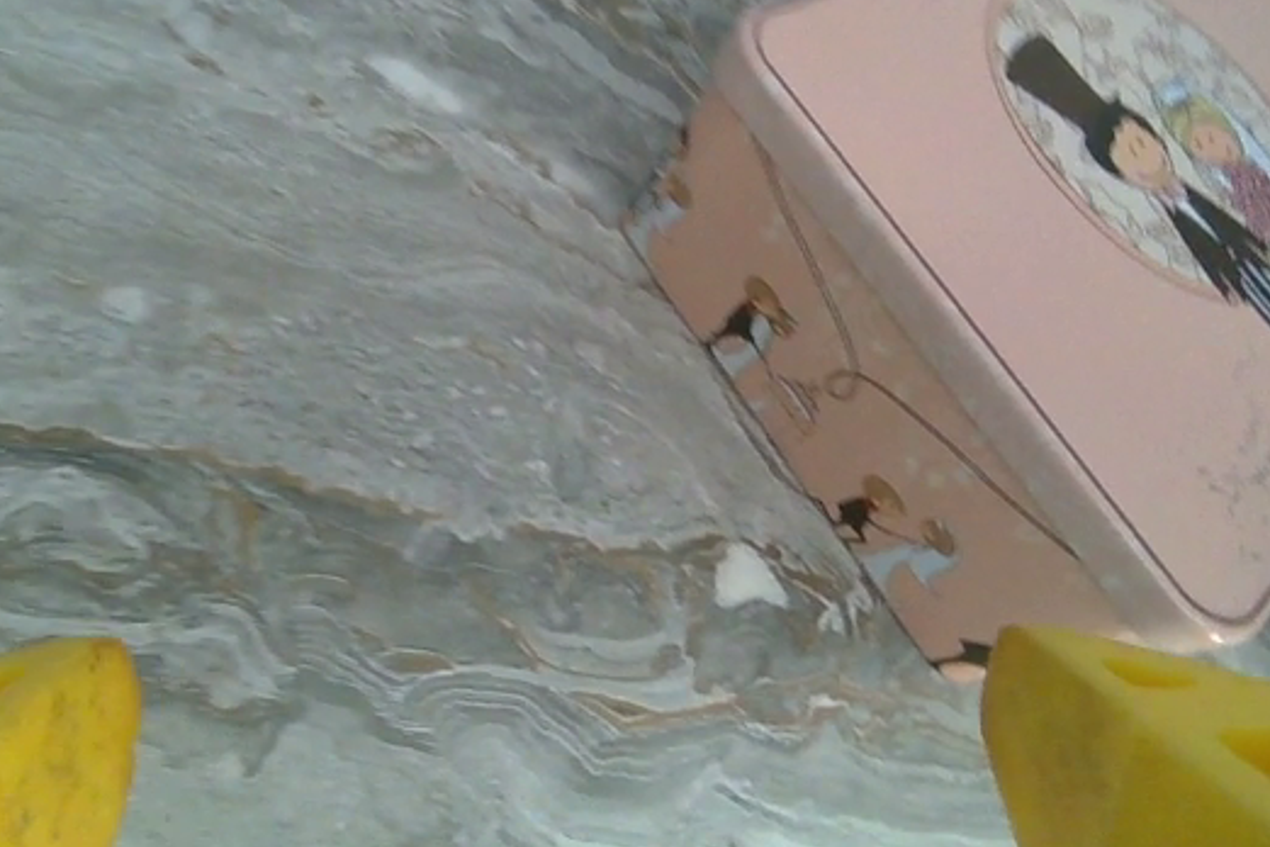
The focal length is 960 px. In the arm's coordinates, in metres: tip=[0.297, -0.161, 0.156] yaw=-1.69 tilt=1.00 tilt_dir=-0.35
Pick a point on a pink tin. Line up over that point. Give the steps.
Pink tin: pixel (976, 217)
Spot straight below the gripper: (339, 785)
Gap right in the image ≈ 0.125 m
Gap up in the image ≈ 0.122 m
Image right, in the arm's axes = (cos(yaw), sin(yaw)) = (cos(-1.69), sin(-1.69)) = (-0.119, -0.993)
Image up, in the arm's axes = (-sin(yaw), cos(yaw)) = (0.993, -0.119)
Move = gap right × image right + gap up × image up = 0.125 × (-0.119, -0.993) + 0.122 × (0.993, -0.119) = (0.106, -0.139) m
Target = tip + move = (0.297, -0.161) + (0.106, -0.139) = (0.403, -0.300) m
Distance to move = √(0.106² + (-0.139)²) = 0.175 m
Lined up to begin with (within 0.02 m)? 0.175 ≥ 0.02, so no
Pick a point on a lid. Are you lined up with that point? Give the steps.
Lid: pixel (1061, 105)
Spot straight below the gripper: (339, 785)
Gap right in the image ≈ 0.164 m
Gap up in the image ≈ 0.168 m
Image right, in the arm's axes = (cos(yaw), sin(yaw)) = (cos(-1.69), sin(-1.69)) = (-0.119, -0.993)
Image up, in the arm's axes = (-sin(yaw), cos(yaw)) = (0.993, -0.119)
Move = gap right × image right + gap up × image up = 0.164 × (-0.119, -0.993) + 0.168 × (0.993, -0.119) = (0.147, -0.183) m
Target = tip + move = (0.297, -0.161) + (0.147, -0.183) = (0.444, -0.344) m
Distance to move = √(0.147² + (-0.183)²) = 0.235 m
Lined up (within 0.02 m)? 0.235 ≥ 0.02, so no
